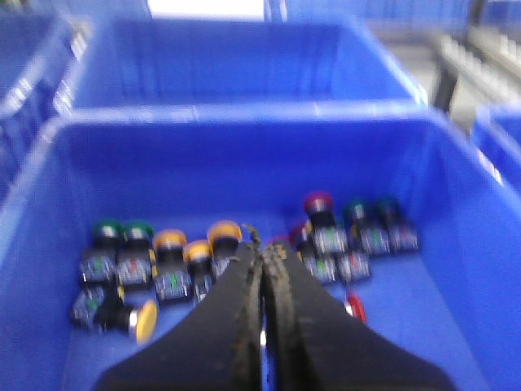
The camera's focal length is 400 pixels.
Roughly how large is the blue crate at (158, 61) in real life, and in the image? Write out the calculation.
Physical span ≈ 42.6 cm
Edges: (76, 66), (393, 58)
Span in pixels = √((393 - 76)² + (66 - 58)²) = 317 px
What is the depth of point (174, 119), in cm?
41.6
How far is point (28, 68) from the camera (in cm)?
61.4
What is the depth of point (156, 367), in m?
0.061
